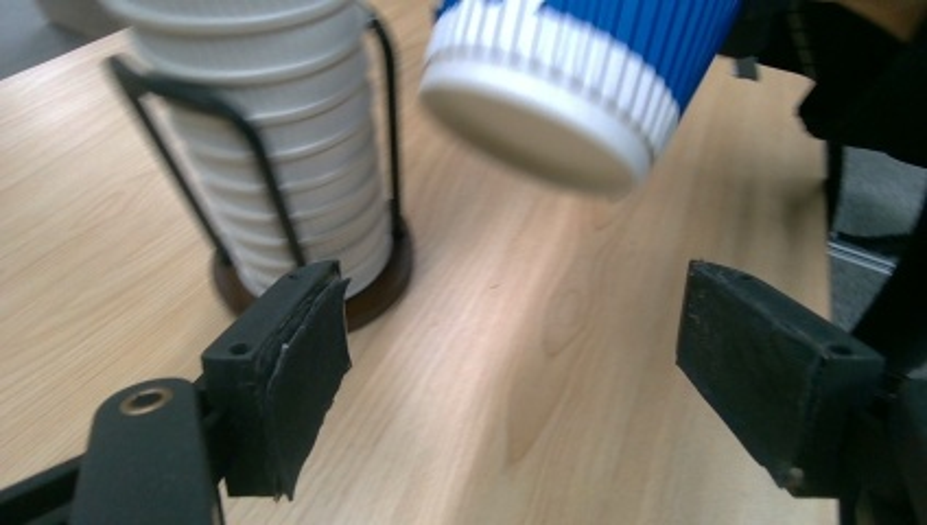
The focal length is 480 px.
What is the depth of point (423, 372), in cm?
22.6
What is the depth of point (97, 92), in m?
0.366
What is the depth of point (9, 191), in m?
0.291
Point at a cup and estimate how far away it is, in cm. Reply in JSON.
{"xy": [560, 79], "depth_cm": 8.4}
